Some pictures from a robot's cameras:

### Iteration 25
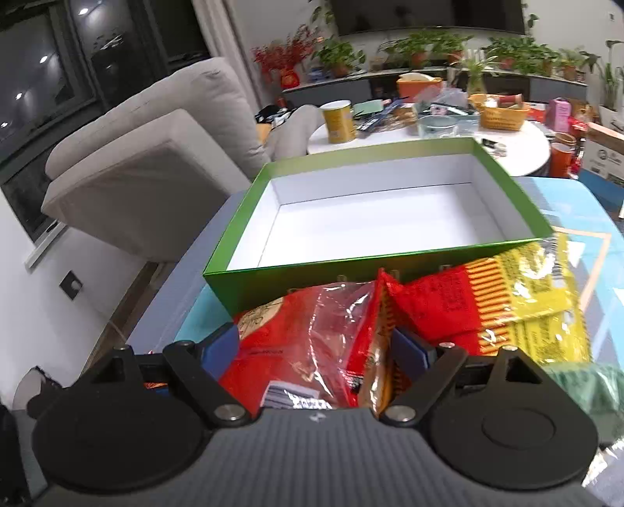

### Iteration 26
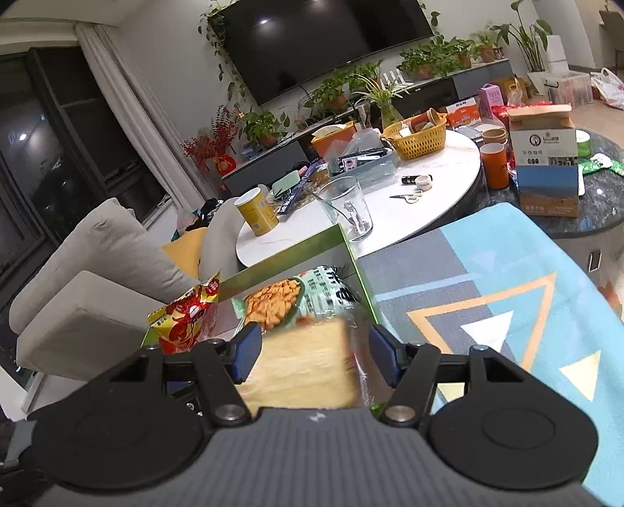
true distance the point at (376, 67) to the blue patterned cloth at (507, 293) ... 2213 mm
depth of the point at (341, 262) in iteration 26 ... 290 mm
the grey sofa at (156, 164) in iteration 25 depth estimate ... 397 mm
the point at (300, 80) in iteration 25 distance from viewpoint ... 2024 mm
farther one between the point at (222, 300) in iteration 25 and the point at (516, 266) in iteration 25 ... the point at (222, 300) in iteration 25
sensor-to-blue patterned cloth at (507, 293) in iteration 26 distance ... 205 mm
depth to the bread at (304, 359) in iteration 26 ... 196 mm
